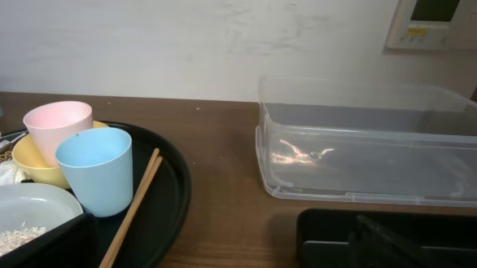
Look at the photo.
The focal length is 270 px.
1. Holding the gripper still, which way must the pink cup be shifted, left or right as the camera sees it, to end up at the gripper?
Right
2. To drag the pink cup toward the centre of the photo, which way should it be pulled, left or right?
Right
